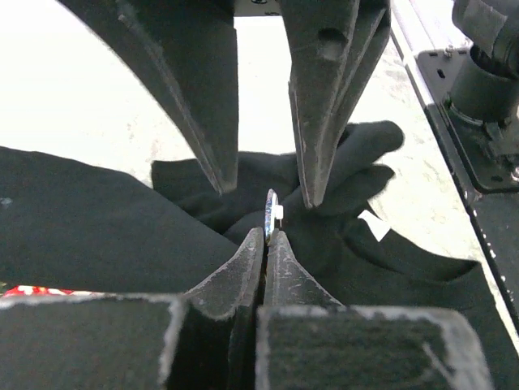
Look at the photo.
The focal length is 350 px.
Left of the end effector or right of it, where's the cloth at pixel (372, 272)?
right
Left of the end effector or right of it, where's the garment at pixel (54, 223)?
left
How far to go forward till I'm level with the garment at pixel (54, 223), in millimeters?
87
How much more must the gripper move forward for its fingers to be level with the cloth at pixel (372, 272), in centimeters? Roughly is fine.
4
